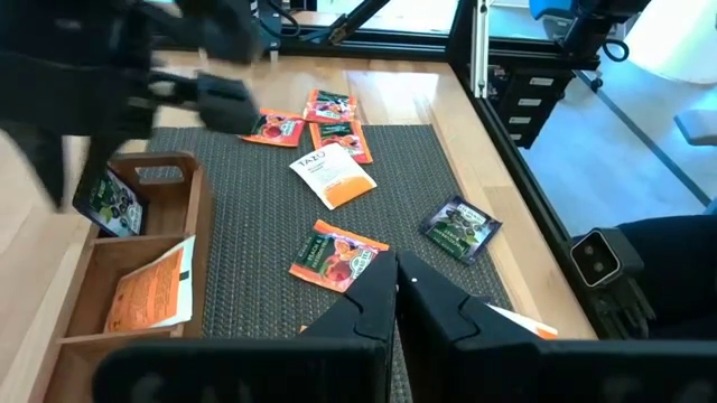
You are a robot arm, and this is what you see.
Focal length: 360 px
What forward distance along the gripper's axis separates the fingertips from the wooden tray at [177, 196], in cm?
23.5 cm.
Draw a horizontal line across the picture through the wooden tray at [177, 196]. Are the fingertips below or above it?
Below.
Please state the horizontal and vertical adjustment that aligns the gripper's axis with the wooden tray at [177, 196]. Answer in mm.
190 mm to the left, 56 mm down.
